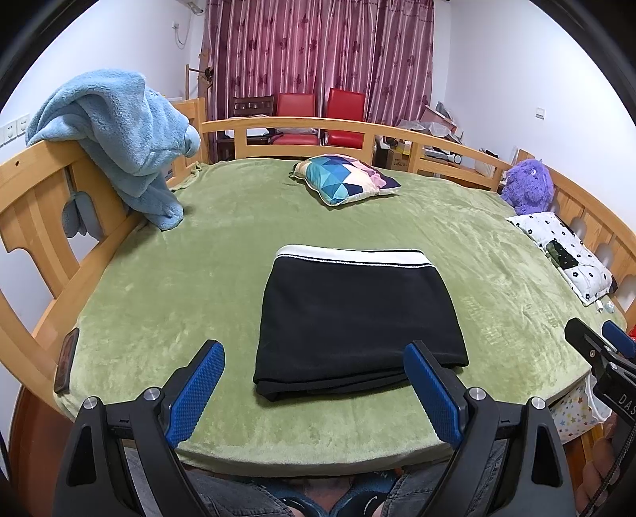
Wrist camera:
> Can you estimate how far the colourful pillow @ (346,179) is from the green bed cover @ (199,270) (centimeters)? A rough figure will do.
roughly 56 cm
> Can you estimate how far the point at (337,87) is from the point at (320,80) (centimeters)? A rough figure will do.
roughly 18 cm
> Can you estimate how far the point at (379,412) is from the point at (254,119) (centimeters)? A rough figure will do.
roughly 123 cm
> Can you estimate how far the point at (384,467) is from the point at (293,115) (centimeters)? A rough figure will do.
roughly 242 cm
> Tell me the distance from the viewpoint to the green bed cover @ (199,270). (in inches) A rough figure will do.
roughly 20 in
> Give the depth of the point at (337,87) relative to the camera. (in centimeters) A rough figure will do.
roughly 184 cm
